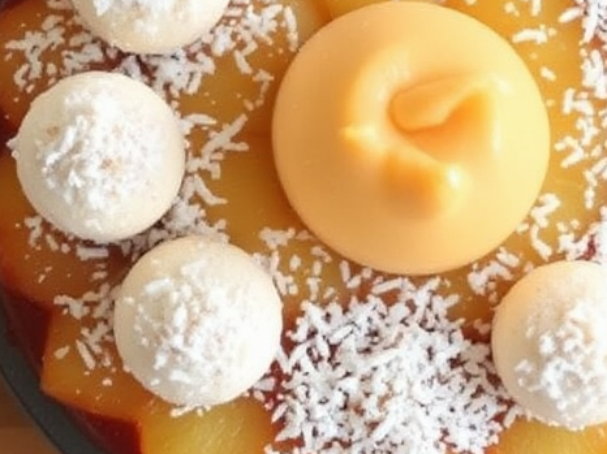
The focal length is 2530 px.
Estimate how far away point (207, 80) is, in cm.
62.4
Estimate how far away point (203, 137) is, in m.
0.623
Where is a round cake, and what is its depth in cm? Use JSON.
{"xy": [414, 340], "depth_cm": 62.5}
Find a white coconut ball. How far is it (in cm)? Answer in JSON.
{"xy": [100, 156], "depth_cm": 59.5}
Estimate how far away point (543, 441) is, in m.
0.632
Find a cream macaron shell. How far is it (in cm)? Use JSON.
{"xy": [576, 344], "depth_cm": 59.7}
